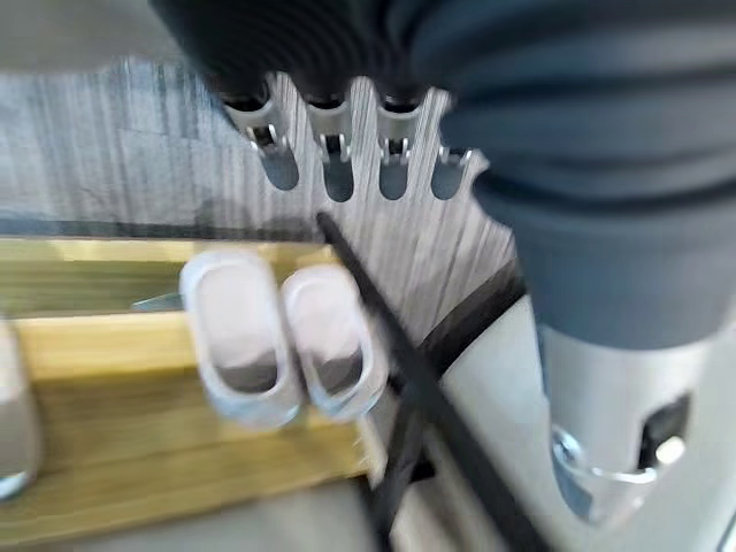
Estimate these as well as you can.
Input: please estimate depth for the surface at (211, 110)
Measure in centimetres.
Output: The surface at (211, 110) sits about 57.3 centimetres away.
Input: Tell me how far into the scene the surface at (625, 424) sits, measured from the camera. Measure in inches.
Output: 3.0 inches, roughly.
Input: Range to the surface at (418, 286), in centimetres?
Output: Roughly 91.1 centimetres.
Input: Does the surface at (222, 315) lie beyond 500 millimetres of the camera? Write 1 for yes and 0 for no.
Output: 0
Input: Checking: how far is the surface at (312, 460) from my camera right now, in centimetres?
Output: The camera is 47.4 centimetres from the surface at (312, 460).
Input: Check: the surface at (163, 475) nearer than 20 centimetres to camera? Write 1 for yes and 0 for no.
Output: 0
